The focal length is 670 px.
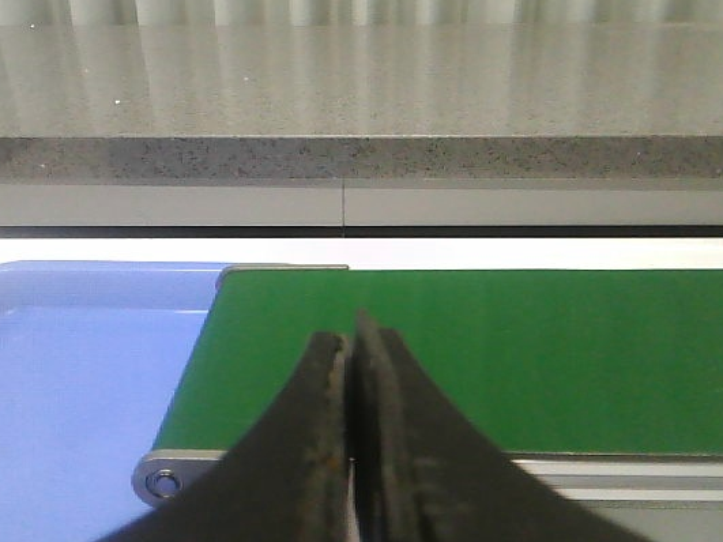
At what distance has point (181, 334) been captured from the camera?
458 millimetres

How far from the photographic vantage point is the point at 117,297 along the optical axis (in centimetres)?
48.3

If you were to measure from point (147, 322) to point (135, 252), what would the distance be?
0.122m

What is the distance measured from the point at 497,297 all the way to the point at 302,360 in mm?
280

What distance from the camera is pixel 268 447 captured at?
0.080 metres

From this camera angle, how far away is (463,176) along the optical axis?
1.858 ft

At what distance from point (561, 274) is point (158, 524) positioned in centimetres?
35.8

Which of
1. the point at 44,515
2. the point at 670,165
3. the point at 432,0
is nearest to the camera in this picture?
the point at 44,515

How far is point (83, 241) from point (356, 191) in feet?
0.805

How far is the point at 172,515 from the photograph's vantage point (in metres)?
0.065

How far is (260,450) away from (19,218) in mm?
602

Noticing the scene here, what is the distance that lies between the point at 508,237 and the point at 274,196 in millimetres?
210

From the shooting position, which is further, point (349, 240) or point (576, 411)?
point (349, 240)

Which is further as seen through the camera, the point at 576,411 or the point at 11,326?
the point at 11,326

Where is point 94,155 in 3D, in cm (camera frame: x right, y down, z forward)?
(-22.8, -9.8, 56.3)

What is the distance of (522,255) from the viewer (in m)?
0.561

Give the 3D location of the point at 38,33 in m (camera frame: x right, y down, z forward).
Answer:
(-0.502, -0.369, 1.013)

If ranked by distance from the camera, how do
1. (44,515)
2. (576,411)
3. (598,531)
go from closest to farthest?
(598,531) → (576,411) → (44,515)

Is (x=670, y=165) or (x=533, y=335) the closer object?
(x=533, y=335)

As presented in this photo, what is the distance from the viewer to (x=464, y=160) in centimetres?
55.7

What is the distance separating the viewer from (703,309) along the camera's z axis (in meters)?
0.361

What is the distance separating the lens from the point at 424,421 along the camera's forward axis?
86 mm

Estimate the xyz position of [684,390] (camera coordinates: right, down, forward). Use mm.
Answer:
(143, 52, 306)
